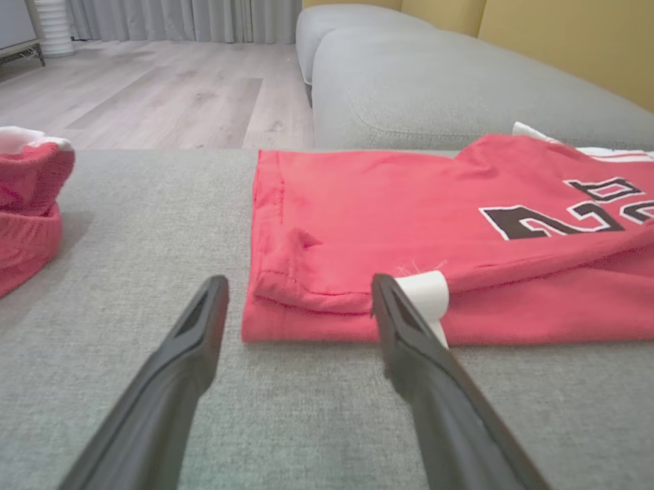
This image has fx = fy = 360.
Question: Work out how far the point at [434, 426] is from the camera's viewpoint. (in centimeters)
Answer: 7.1

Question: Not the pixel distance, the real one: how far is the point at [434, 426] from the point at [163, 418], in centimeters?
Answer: 5.1

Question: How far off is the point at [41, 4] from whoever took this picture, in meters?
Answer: 2.234

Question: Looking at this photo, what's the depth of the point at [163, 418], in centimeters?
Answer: 6.0

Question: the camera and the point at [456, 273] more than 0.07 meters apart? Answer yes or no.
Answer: Yes.

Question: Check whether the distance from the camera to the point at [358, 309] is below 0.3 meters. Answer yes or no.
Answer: Yes.

